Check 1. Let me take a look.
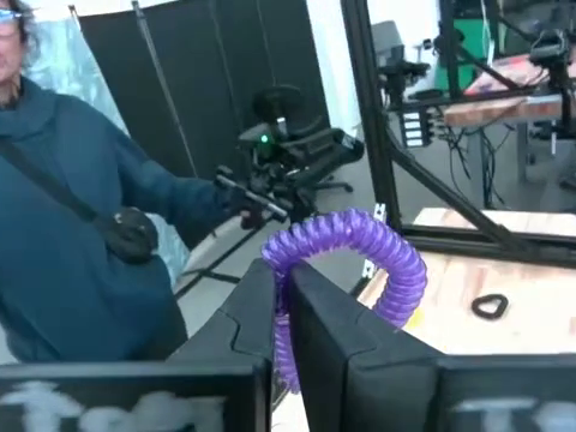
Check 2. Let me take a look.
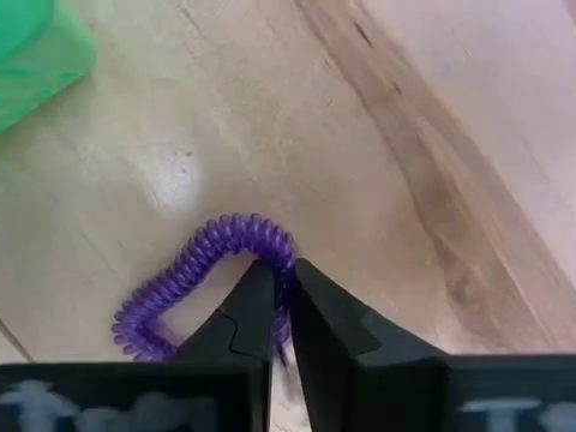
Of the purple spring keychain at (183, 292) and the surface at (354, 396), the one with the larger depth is the purple spring keychain at (183, 292).
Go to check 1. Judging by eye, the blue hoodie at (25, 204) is 2 feet from the camera.
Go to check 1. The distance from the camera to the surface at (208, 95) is 10 feet.
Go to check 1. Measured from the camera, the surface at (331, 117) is 12 feet away.
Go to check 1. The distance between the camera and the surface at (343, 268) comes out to 3 feet.
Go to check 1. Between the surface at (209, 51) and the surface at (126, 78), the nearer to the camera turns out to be the surface at (126, 78).
